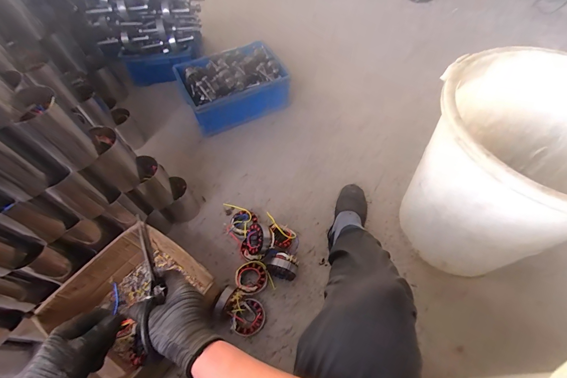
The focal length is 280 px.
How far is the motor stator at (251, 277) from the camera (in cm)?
81.7
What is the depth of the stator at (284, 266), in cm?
81.5
